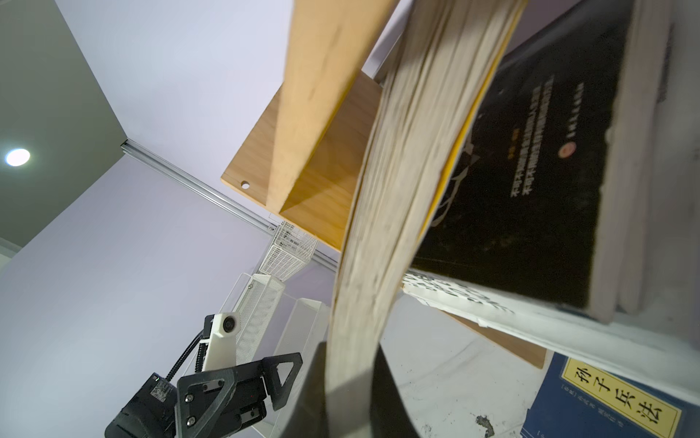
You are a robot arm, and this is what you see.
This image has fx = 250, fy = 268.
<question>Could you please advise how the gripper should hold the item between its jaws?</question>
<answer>Grip it firmly but gently so the pages don't bend or tear.</answer>
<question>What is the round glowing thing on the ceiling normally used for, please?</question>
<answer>Lighting the room</answer>
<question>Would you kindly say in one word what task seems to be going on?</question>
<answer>Shelving</answer>
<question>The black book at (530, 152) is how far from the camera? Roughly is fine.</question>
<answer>About 146 millimetres from the camera.</answer>
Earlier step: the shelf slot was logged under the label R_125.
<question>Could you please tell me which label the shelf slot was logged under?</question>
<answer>R_125</answer>
